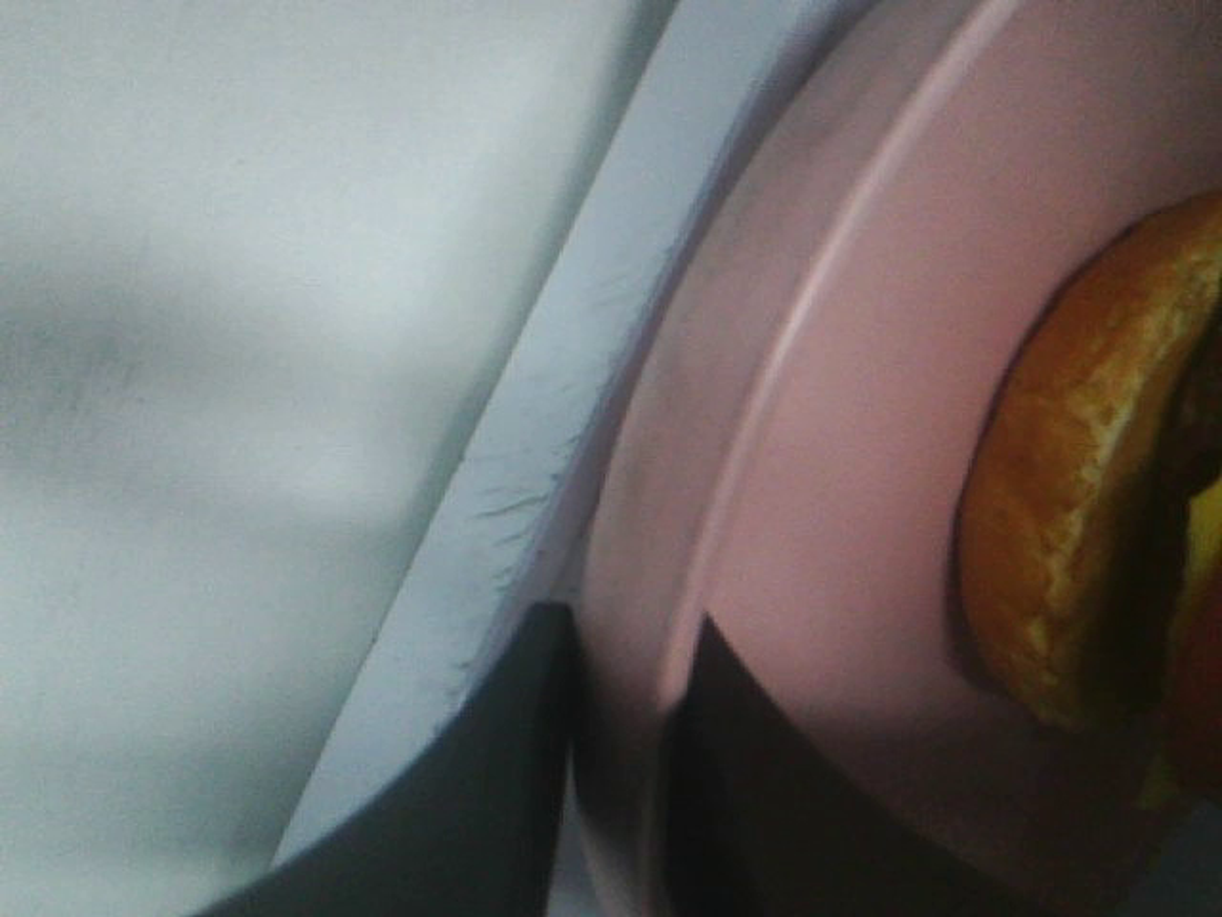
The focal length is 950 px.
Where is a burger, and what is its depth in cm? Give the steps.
Position in the image: (1070, 497)
Edges: (1087, 264), (1087, 728)
Apparent size = 728 - 264 = 464 px
True size ≈ 8.1 cm
Distance = focal length · true size / apparent size = 950 · 8.1 / 464 = 16.6 cm
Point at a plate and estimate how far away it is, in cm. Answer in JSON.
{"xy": [839, 497], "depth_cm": 14.8}
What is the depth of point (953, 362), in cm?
15.6
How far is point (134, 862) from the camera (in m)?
0.172
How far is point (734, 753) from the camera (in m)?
0.082
